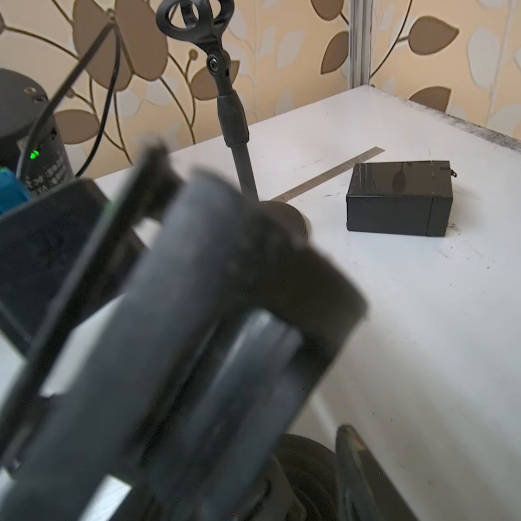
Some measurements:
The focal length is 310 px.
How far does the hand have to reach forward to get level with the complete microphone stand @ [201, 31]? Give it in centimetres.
23.5 cm.
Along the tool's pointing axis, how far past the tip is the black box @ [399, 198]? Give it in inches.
9.8 in.
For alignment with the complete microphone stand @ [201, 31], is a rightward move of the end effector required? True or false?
False.
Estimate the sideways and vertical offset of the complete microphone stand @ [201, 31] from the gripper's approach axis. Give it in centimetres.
Left by 4.6 cm, then up by 13.4 cm.
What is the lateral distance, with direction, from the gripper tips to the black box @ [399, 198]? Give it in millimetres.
Right by 141 mm.
